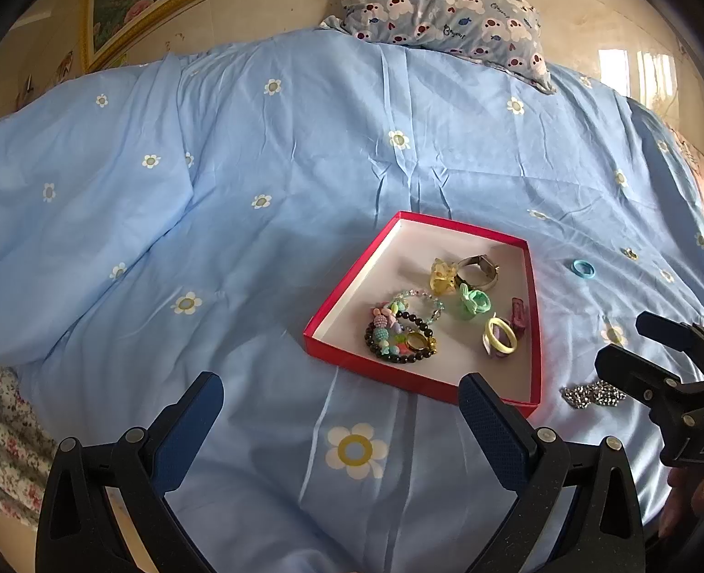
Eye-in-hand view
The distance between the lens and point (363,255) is 33.5 cm.
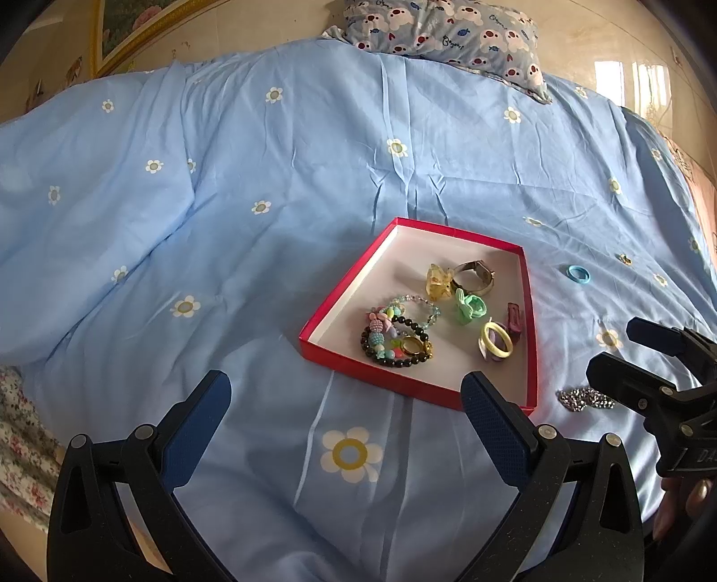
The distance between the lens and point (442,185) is 52.9 cm.
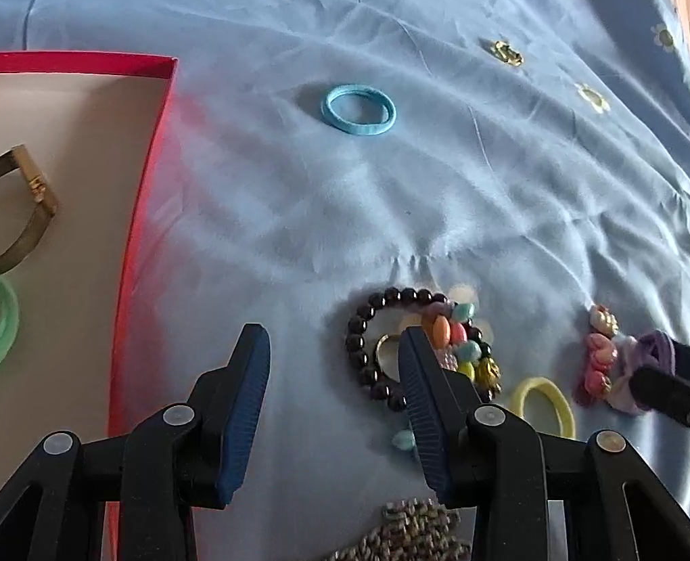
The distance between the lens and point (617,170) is 27.0 cm.
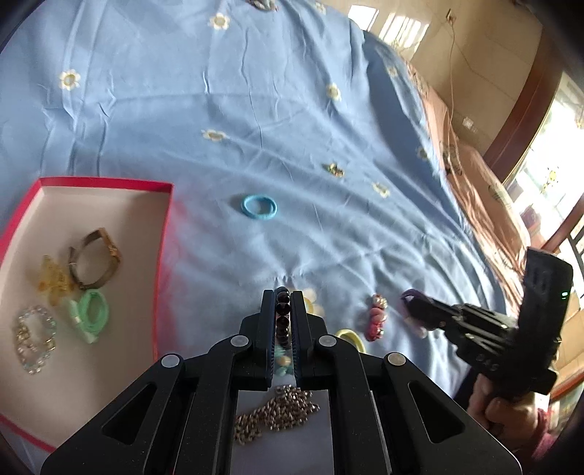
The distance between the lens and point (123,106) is 27.6 cm.
